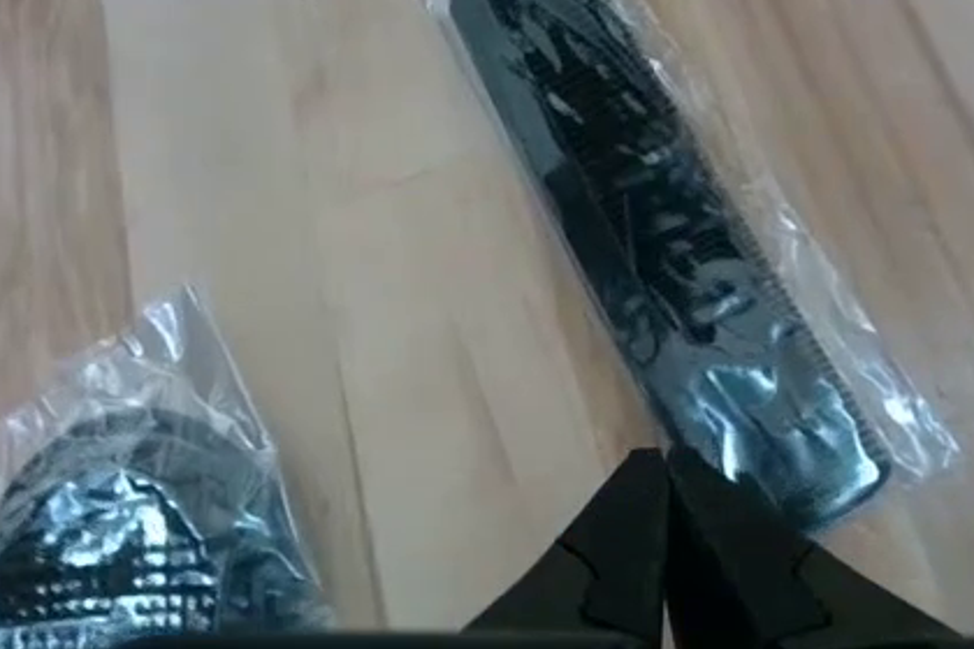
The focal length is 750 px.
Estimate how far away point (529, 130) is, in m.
0.143
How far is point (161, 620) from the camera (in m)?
0.129
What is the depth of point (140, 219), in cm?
16.2
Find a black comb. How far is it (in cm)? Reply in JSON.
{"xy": [659, 348], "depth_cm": 12.8}
